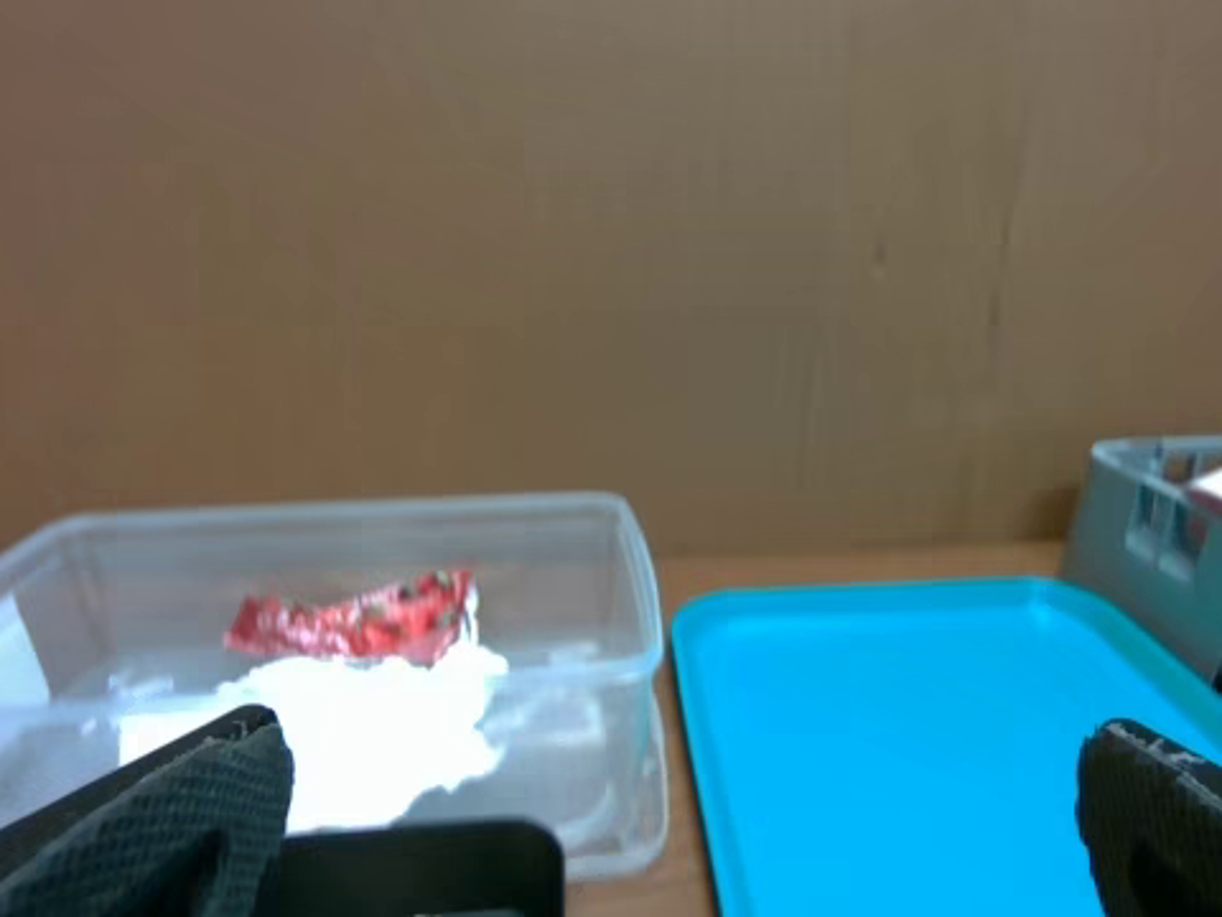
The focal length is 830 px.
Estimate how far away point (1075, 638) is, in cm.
55.1
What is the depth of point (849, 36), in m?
0.550
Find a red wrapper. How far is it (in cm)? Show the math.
Position in the image: (408, 620)
Edges: (238, 617), (469, 617)
Apparent span = 469 − 238 = 231 px
Physical span ≈ 12.3 cm
Distance = focal length × physical span ÷ apparent span = 830 × 12.3 ÷ 231 = 44.2 cm
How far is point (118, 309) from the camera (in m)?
0.555
